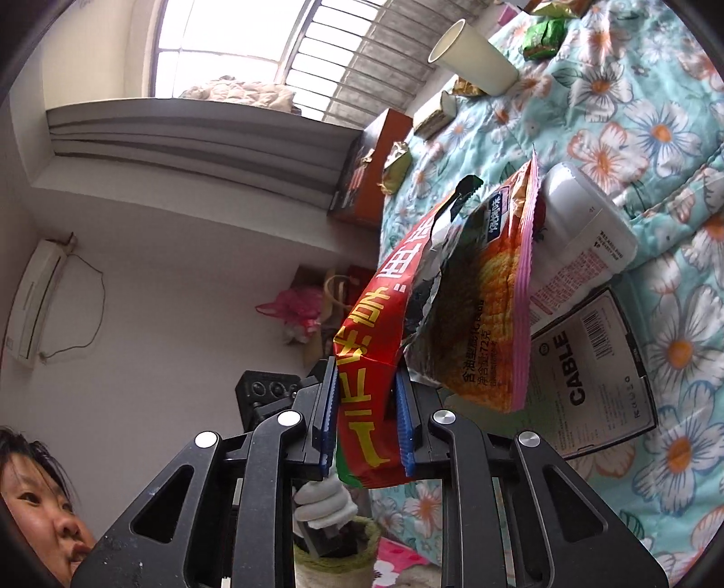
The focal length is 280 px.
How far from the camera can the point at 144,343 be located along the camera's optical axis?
1201 millimetres

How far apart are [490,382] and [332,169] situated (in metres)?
1.438

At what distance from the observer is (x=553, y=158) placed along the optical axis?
0.544 ft

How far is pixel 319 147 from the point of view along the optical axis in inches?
49.79

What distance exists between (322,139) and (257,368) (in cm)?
130.1

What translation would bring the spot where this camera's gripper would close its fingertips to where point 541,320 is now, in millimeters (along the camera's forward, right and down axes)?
(5, 95, -24)

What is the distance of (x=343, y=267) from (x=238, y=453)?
137.1 centimetres

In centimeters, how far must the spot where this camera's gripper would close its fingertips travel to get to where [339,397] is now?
3.1

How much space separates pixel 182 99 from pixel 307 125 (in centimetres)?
65.7

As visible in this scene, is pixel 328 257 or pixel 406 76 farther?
pixel 406 76

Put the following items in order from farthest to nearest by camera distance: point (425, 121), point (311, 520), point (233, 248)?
point (233, 248)
point (425, 121)
point (311, 520)

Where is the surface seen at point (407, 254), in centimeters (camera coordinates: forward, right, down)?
(12.8, 1.7, -2.0)

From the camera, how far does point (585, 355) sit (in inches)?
4.44

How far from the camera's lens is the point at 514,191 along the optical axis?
0.125 m

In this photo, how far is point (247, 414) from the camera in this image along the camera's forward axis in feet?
0.821

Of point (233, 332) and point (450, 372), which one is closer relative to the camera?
point (450, 372)

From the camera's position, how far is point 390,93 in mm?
1780

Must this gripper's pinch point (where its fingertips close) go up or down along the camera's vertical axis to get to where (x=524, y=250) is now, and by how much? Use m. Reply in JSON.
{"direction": "up", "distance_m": 0.057}

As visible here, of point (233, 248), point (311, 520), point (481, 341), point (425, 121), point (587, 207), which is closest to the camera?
point (587, 207)

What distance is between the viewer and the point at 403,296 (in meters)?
0.113

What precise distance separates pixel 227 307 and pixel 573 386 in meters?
1.711

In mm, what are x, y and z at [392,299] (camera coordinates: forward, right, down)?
(114, 9, 1)

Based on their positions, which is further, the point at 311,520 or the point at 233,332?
the point at 233,332

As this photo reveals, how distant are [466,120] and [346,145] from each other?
1.189 metres

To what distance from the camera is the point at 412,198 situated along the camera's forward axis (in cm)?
37.0

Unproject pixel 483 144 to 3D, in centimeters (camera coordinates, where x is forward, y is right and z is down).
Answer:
(24.1, 11.7, -15.9)

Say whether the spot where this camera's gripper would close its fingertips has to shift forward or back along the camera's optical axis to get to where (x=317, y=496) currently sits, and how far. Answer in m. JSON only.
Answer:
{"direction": "forward", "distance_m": 0.079}
